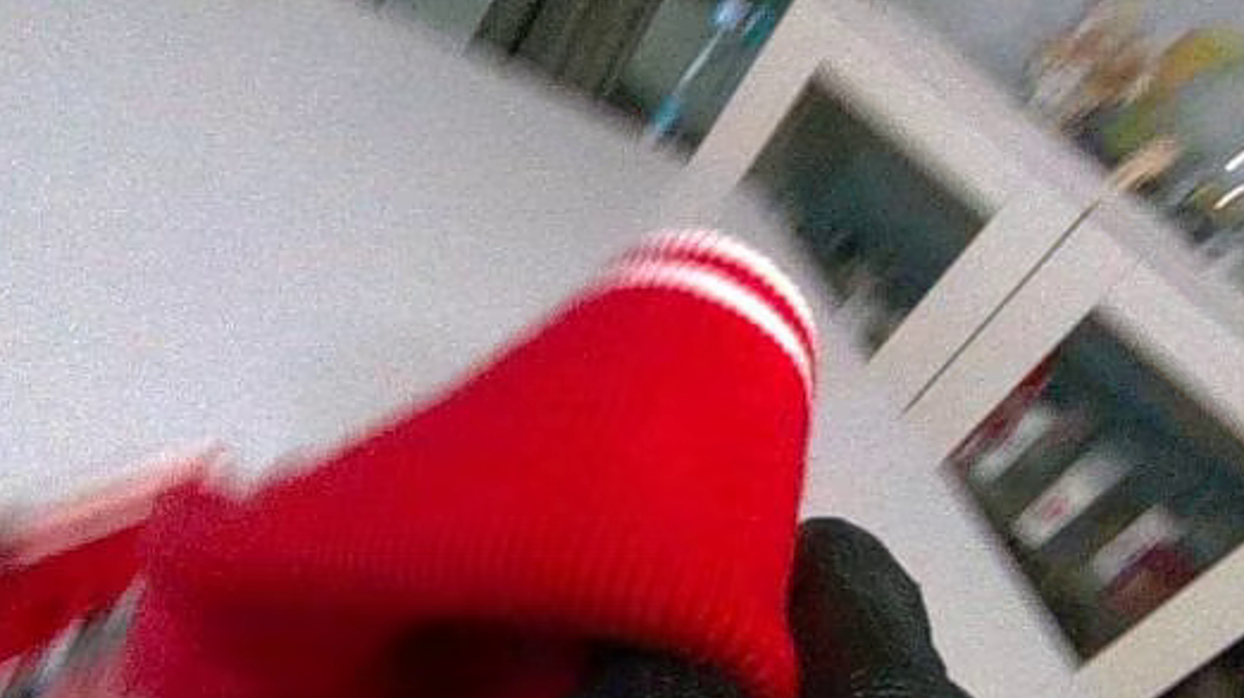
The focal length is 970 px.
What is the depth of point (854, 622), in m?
0.076
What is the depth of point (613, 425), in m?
0.078
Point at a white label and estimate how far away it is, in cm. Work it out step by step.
Pixel: (1097, 470)
Edges: (1018, 539), (1117, 453)
Span in the image = √((1117 - 1018)² + (539 - 453)²) = 131 px
Real span ≈ 12.9 cm
Depth = focal length × real span / span in the image = 970 × 12.9 / 131 = 95.5 cm
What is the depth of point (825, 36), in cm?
96.7
